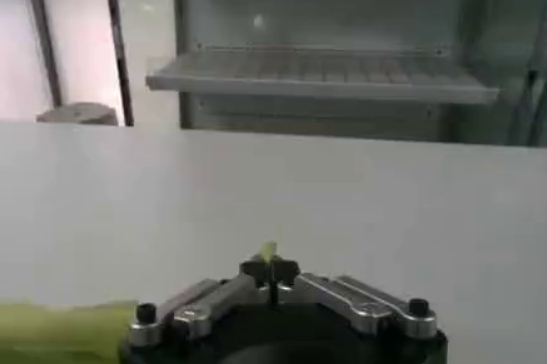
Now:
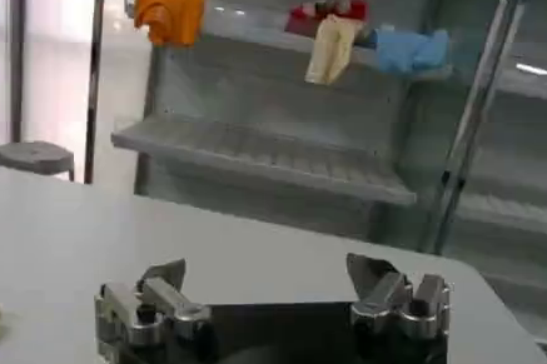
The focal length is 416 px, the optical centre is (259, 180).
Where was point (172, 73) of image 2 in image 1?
[199, 0]
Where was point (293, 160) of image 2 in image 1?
[347, 74]
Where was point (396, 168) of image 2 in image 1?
[468, 64]
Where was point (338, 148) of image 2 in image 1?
[395, 54]
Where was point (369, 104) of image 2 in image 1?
out of view
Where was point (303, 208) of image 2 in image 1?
[363, 128]
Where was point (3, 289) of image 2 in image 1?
[34, 251]
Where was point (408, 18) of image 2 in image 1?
out of view
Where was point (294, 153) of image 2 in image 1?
[347, 66]
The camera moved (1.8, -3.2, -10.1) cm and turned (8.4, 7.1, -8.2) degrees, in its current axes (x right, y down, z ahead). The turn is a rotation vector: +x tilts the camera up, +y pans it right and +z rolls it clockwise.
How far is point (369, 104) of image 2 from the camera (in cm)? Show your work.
In image 1: out of view, so can't triangulate
Depth by eye ≈ 146.1 cm
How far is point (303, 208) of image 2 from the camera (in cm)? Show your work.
In image 1: (363, 128)
Lens distortion: small
Corrected for the turn = (363, 128) rotated by (-8.4, -7.1, 8.2) degrees = (311, 201)
Shift in x = 311 - 303 = 8 px, too small to triangulate
Depth by eye ≈ 155.7 cm
